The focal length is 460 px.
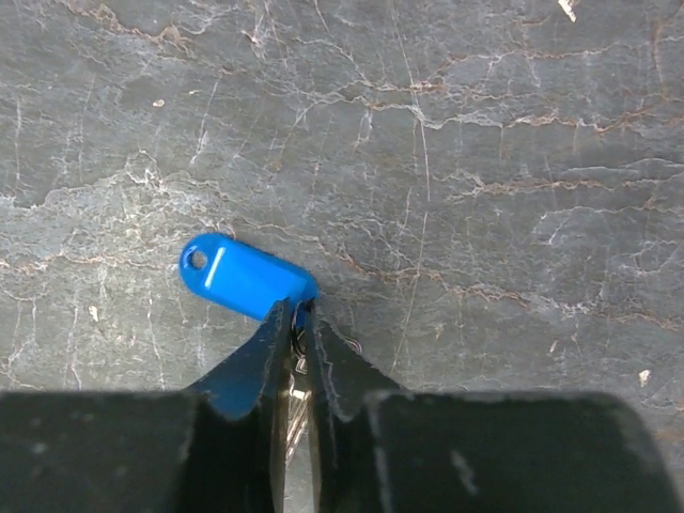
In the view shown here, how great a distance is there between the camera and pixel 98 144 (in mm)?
148

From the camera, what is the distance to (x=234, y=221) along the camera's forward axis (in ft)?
0.502

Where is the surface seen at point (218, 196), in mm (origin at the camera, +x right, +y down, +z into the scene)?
(-42, -20, 152)

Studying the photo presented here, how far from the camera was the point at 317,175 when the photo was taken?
0.504ft

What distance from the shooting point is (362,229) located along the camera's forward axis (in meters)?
0.156

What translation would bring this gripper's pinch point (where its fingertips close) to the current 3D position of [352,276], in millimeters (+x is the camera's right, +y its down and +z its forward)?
(18, -11, 8)

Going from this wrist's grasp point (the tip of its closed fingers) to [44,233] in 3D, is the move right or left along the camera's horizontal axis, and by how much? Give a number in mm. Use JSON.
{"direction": "left", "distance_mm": 87}

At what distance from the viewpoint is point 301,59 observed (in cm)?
15.0

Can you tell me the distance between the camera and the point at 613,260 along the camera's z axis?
0.162 m

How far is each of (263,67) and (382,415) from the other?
0.141 m

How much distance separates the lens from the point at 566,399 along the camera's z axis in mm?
35

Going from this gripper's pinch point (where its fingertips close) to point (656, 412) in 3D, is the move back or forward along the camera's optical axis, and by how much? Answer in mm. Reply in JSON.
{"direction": "forward", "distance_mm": 18}

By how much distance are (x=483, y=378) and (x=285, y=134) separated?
0.350 ft

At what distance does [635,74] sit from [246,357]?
15.3 centimetres

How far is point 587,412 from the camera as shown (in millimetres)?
34

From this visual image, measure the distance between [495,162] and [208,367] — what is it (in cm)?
11.9

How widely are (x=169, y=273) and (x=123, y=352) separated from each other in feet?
0.106

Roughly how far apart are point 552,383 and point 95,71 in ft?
0.613

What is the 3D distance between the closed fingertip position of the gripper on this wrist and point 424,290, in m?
0.044

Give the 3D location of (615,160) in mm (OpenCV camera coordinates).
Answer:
(89, -32, 159)

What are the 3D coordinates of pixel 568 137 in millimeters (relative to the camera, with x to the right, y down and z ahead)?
(74, -39, 158)

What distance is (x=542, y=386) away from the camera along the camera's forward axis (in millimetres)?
164
